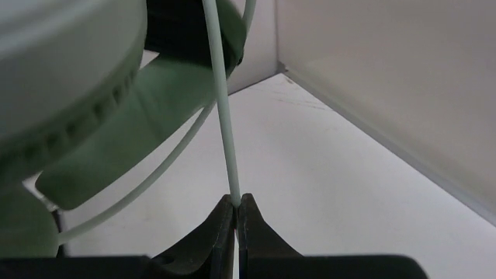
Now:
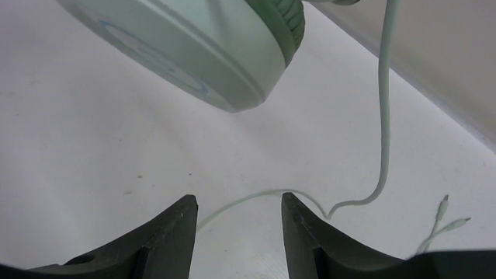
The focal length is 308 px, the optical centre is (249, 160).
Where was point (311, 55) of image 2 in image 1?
[379, 194]
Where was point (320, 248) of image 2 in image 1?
on the gripper
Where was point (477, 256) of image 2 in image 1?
on the gripper
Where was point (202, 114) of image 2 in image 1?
hidden
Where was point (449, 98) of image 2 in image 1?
out of view
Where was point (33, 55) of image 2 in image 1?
[149, 194]
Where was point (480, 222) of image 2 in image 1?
out of view
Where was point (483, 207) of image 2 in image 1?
out of view
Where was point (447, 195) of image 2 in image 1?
out of view
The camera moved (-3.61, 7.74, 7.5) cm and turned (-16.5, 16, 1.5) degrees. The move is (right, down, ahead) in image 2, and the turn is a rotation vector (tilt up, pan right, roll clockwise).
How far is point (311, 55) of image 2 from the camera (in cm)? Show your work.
Match in image 1: (379, 194)
Lens distortion: small
Without the rotation = (379, 194) rotated by (16.5, -16, -1.5) degrees = (286, 103)
Disparity in y = 103 − 55 = 48 px
Pixels from centre = 103 − 160 = -57 px
Depth = (focal length × move down − pixels from centre × move ahead) / disparity = (308 × 7.74 − (-57) × 7.5) / 48 = (2383.92 − (-427.5)) / 48 = 2811.42 / 48 = 58.6 cm
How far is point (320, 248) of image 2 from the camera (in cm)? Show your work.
Match in image 1: it moves with the camera, so can't triangulate
Depth ≈ 8.1 cm
